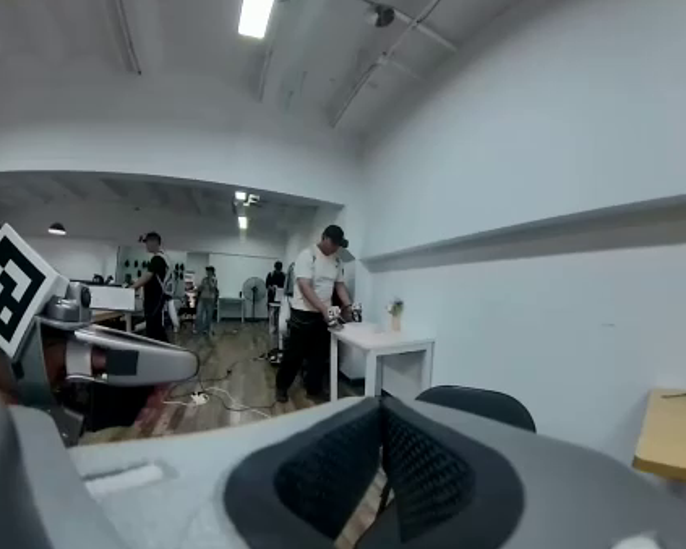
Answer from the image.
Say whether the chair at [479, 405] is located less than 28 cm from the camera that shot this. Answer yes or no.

No.

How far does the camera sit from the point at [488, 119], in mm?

Seen from the camera, the point at [488, 119] lies at a depth of 1213 mm.

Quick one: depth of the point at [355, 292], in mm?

The z-distance from the camera to the point at [355, 292] is 2839 mm.

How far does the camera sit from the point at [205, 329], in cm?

The point at [205, 329] has a depth from the camera of 531.1 cm.

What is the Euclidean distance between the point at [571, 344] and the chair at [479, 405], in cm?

Straight-line distance, the point at [571, 344] to the chair at [479, 405]: 67.9 cm.

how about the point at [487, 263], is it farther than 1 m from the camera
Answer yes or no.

Yes.

